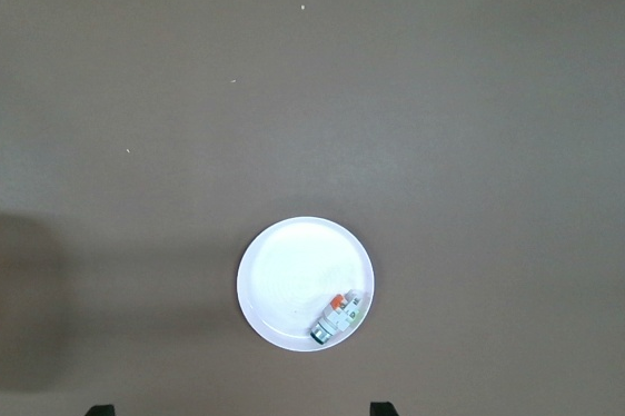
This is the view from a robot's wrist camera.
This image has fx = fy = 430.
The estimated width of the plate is 7.3 inches.
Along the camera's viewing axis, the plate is 23.2 inches out.
